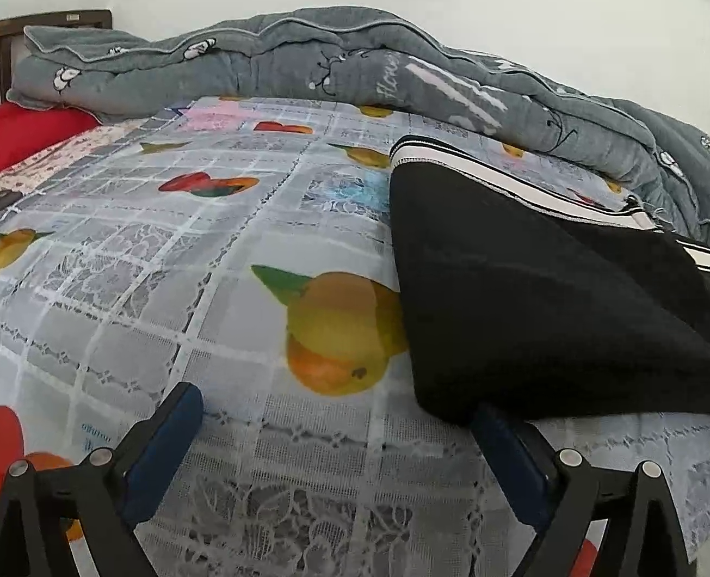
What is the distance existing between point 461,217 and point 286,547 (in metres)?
0.17

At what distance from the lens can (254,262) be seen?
159 millimetres

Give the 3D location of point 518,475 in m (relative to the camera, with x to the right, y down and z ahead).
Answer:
(0.045, 0.050, 0.072)

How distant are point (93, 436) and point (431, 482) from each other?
0.12 metres

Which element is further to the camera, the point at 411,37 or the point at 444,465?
the point at 411,37

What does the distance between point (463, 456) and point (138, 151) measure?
42.0 centimetres

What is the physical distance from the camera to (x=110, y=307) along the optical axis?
0.12 metres

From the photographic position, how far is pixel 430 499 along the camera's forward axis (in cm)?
9.3

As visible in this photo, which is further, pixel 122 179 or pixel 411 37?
pixel 411 37

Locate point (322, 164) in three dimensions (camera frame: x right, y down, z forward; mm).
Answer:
(-29, -112, 289)

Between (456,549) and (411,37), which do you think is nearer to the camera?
(456,549)

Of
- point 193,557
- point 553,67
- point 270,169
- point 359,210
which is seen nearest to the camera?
point 193,557

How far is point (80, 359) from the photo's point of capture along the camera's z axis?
0.335 ft

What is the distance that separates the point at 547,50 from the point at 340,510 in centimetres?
99.4

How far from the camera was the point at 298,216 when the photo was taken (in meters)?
0.20

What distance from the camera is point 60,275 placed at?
0.428 ft

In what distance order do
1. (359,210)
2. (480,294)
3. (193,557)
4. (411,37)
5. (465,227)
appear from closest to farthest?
1. (193,557)
2. (480,294)
3. (465,227)
4. (359,210)
5. (411,37)

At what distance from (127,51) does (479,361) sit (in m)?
0.75

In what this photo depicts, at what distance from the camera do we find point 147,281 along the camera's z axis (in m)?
0.14

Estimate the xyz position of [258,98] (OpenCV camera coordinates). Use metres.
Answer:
(-0.162, -0.330, 0.497)

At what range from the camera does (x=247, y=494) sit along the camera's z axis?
0.286 feet

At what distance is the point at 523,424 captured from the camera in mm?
86

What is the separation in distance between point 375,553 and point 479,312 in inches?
3.52
